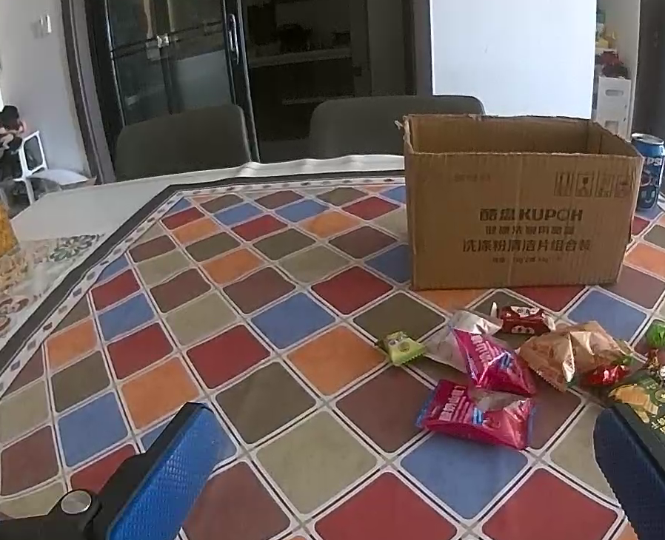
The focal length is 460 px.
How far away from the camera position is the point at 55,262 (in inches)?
26.35

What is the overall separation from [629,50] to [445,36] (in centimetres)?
264.7

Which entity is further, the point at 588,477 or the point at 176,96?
the point at 176,96

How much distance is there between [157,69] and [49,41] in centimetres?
60.1

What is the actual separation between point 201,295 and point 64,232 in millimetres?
472

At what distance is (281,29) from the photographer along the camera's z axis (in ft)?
11.041

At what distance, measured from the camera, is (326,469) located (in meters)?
0.296

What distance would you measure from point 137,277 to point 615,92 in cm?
376.2

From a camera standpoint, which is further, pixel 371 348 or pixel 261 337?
pixel 261 337

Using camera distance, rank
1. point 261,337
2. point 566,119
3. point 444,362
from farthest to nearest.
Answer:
point 566,119
point 261,337
point 444,362

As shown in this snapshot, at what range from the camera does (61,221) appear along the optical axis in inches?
33.41

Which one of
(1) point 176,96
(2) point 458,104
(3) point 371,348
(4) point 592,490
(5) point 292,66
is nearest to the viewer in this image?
(4) point 592,490

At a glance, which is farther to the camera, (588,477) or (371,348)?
(371,348)

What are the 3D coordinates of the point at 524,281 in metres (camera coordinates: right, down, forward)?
(0.197, 0.012, 0.440)

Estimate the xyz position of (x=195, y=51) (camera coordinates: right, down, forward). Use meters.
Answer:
(-0.602, -0.900, 1.689)

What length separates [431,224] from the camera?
1.379ft

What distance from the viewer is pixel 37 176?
1.819 metres

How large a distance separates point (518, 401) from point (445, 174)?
20.6cm

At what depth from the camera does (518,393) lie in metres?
0.325

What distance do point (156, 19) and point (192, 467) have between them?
6.699ft

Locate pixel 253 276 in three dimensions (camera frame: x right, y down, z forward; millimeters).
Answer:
(-94, 7, 536)

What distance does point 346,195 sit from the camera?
726mm

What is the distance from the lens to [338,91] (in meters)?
3.344
